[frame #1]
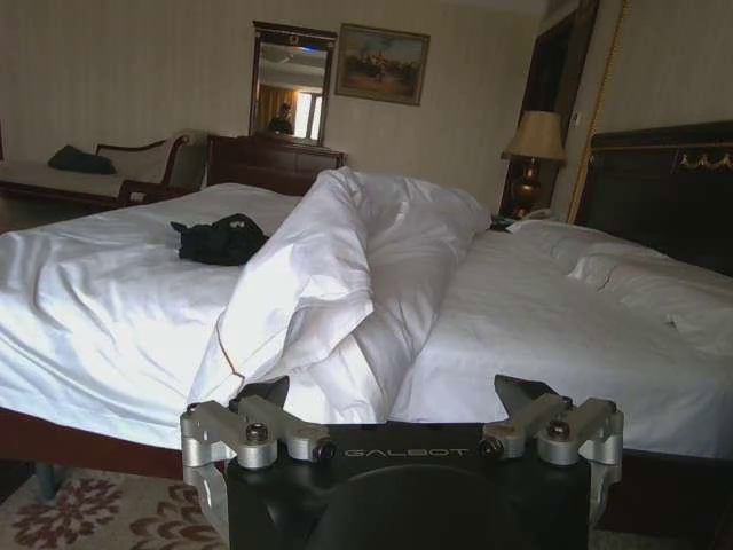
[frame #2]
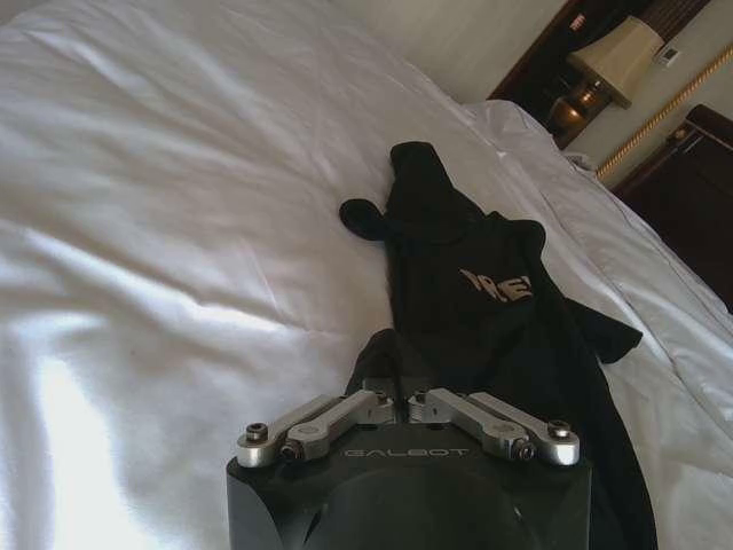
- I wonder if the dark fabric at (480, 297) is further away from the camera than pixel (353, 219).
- yep
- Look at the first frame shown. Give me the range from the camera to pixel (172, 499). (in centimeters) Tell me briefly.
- Close to 110.0 centimetres.
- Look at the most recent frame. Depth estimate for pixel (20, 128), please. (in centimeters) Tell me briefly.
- About 28.9 centimetres from the camera.
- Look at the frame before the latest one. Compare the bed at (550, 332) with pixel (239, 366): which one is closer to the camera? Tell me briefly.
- I'd say pixel (239, 366).
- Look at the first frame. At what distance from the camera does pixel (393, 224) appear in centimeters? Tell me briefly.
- 112.7 centimetres, roughly.
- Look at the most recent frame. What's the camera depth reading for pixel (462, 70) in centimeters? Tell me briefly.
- It's 349.6 centimetres away.
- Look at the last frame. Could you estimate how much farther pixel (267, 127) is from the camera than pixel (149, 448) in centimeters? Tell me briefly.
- About 28.7 centimetres further away.
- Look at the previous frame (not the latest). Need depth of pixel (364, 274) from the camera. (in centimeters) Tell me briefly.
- 65.5 centimetres from the camera.
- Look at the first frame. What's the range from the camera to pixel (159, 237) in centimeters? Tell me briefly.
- Its depth is about 112.2 centimetres.
